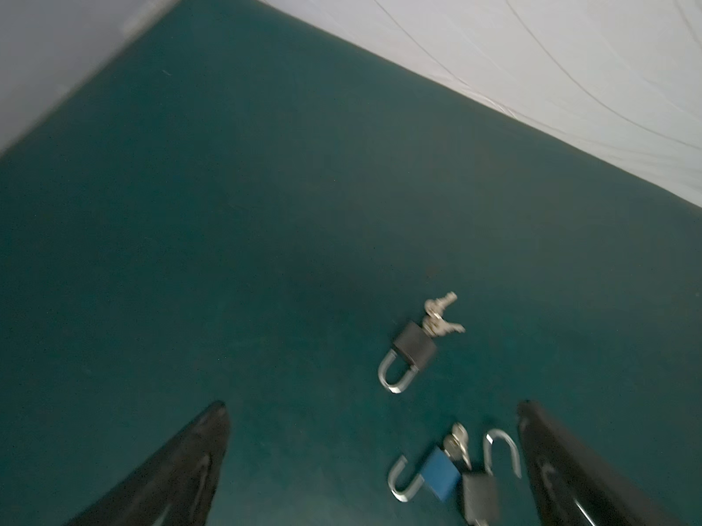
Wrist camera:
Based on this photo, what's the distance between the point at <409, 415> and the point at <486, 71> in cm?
44.1cm
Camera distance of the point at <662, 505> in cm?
26.4cm
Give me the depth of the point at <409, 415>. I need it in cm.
25.7cm
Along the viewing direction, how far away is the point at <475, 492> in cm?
23.4cm
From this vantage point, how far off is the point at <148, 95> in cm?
33.7cm
